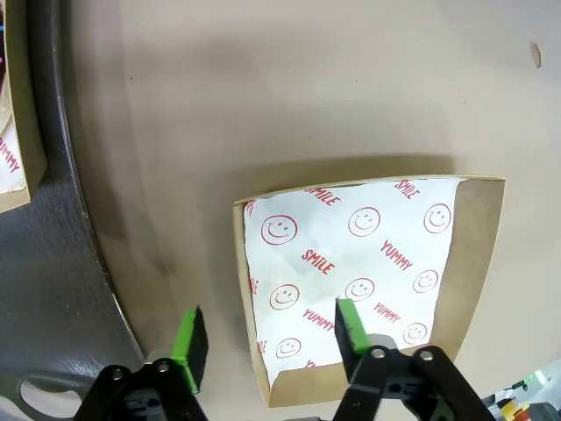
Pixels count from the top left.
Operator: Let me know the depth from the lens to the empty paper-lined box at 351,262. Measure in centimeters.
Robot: 17.3 centimeters
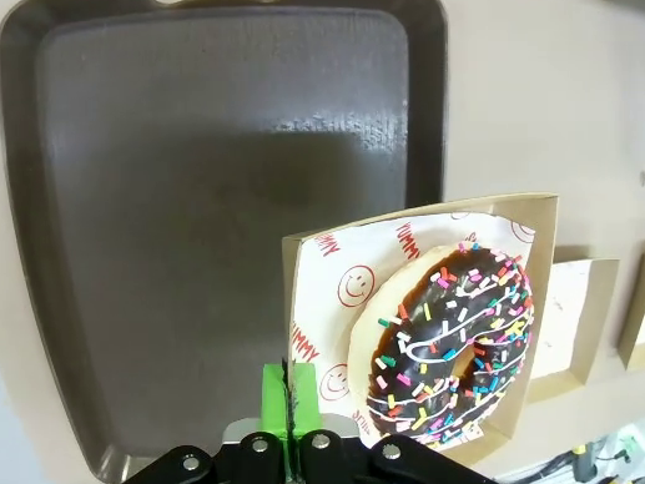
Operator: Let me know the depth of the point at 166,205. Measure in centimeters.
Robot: 28.8 centimeters
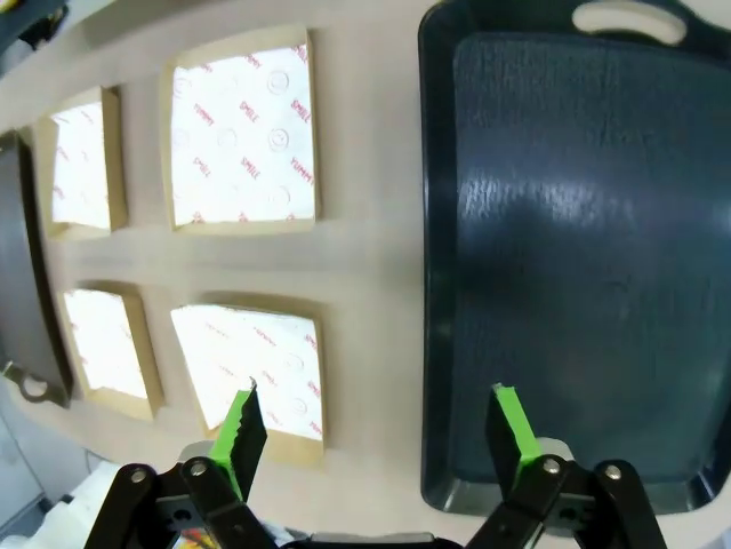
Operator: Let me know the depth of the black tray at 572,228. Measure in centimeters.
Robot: 24.7 centimeters
